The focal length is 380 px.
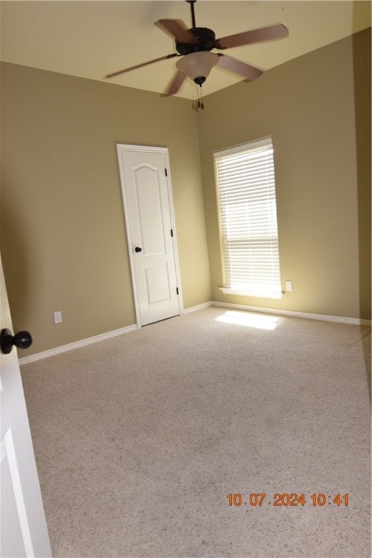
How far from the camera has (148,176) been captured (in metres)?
4.59

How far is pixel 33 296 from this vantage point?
371 centimetres

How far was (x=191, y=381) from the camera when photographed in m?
2.98

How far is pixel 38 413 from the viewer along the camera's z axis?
2.65 m

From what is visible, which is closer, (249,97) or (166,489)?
(166,489)

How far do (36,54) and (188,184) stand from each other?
230cm

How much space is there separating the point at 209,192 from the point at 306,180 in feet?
4.74

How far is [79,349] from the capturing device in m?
4.01

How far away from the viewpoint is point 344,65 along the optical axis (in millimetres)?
3635

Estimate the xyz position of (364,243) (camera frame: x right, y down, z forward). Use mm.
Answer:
(1780, -352, 3754)

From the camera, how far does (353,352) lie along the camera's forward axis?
10.6 feet

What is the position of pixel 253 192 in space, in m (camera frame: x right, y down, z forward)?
(0.83, -1.05, 4.58)

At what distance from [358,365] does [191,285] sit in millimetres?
2616

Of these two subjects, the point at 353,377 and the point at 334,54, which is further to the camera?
the point at 334,54

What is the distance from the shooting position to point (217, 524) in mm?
1574

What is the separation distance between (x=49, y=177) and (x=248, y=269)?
2.60 metres

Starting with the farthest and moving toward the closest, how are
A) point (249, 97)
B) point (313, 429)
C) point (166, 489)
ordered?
point (249, 97) → point (313, 429) → point (166, 489)

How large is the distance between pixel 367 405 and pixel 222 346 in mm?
1569

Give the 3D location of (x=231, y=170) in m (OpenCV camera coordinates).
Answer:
(0.58, -1.39, 4.80)

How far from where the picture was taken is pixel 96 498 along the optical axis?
5.81 ft

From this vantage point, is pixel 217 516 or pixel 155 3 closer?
pixel 217 516

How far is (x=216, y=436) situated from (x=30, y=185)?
9.47 feet

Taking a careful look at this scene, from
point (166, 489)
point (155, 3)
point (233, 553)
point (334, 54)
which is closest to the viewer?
point (233, 553)
